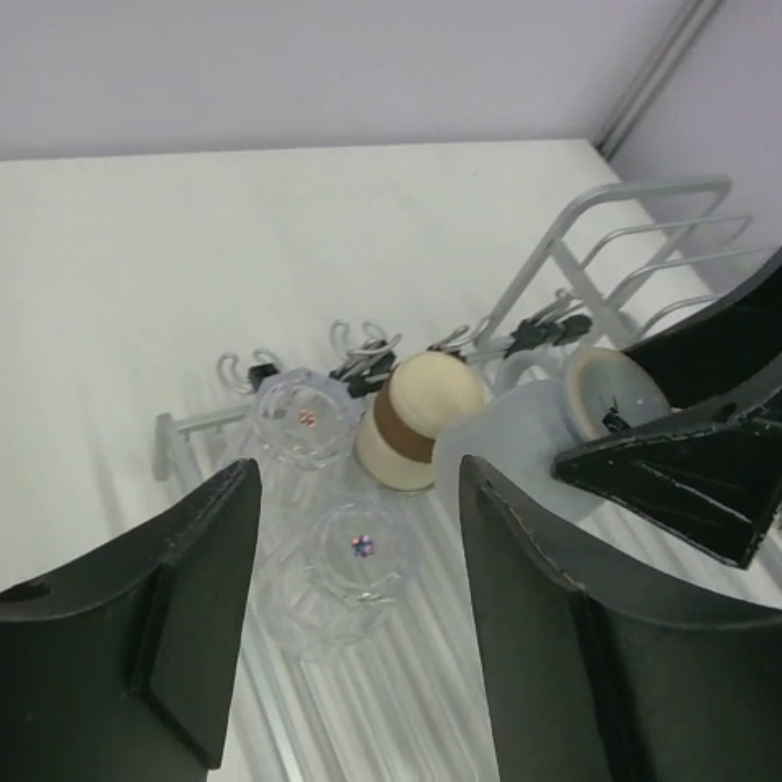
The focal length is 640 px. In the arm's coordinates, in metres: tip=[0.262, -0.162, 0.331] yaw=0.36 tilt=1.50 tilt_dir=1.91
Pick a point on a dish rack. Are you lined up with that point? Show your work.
Dish rack: at (395, 709)
Where the gripper would land if lowered straight down: (235, 709)
Offset right in the picture ≈ 0.106 m
Offset up in the picture ≈ 0.005 m
Picture right, in the arm's axes = (cos(yaw), sin(yaw)) = (cos(0.36), sin(0.36)) = (0.936, 0.352)
Picture up, in the arm's axes = (-sin(yaw), cos(yaw)) = (-0.352, 0.936)
Move = offset right * picture right + offset up * picture up = 0.106 * (0.936, 0.352) + 0.005 * (-0.352, 0.936) = (0.097, 0.042) m
Goal = tip + move = (0.262, -0.162) + (0.097, 0.042) = (0.359, -0.120) m
Length of the move = sqrt(0.097^2 + 0.042^2) = 0.106 m
Lined up (within 0.02 m)? 0.106 >= 0.02, so no
